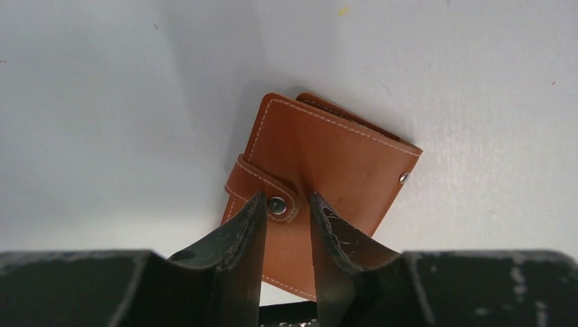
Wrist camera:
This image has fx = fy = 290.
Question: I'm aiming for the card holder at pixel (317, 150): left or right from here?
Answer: Right.

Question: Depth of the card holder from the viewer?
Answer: 141 mm.

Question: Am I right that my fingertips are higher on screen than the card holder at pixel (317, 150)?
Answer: No.

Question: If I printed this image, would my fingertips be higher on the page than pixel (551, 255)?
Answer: Yes.

